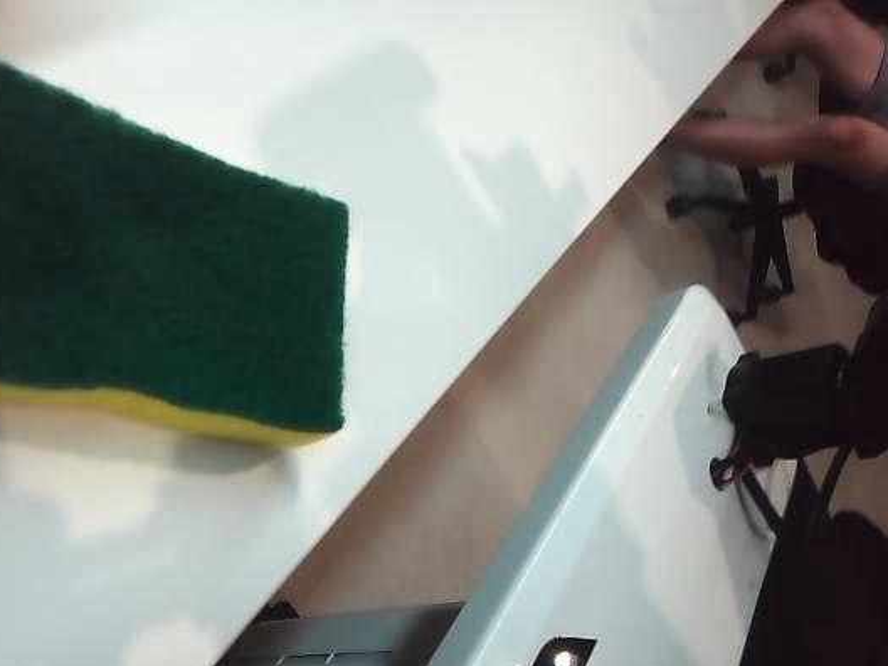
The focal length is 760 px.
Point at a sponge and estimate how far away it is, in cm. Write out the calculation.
Location: (93, 261)
Edges: (111, 409), (149, 131)
Span in pixels = sqrt((149 - 111)^2 + (409 - 131)^2) = 281 px
Actual span: about 6.7 cm
Depth = focal length * actual span / span in pixels = 760 * 6.7 / 281 = 18.1 cm
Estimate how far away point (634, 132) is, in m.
0.427
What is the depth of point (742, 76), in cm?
269.3
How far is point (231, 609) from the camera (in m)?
0.210
